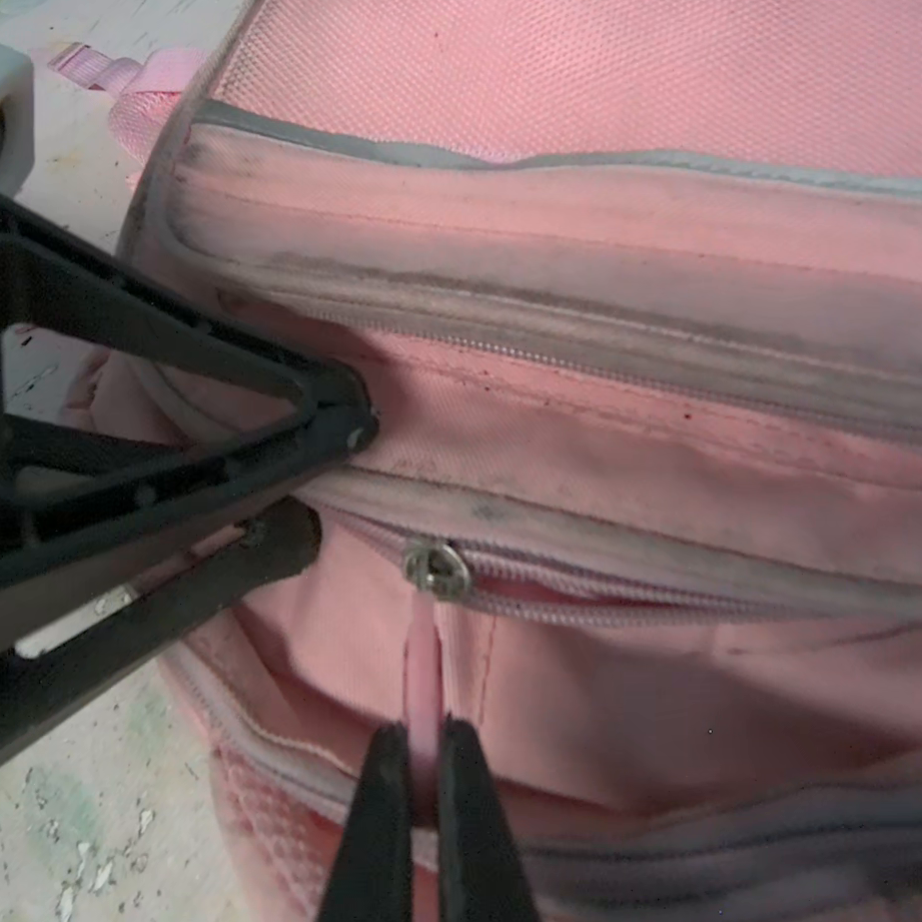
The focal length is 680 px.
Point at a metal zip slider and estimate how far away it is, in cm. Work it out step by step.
Location: (437, 570)
Edges: (403, 553), (474, 585)
Size in the image = √((474 - 403)² + (585 - 553)²) = 78 px
Physical size ≈ 1.5 cm
Depth = focal length × physical size / size in the image = 680 × 1.5 / 78 = 13.1 cm
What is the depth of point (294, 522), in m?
0.138
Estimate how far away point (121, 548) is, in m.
0.102
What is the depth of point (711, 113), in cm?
15.9
